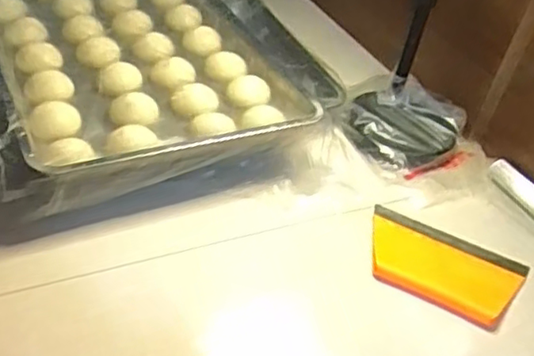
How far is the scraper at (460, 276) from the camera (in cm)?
75.2
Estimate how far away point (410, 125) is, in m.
0.907
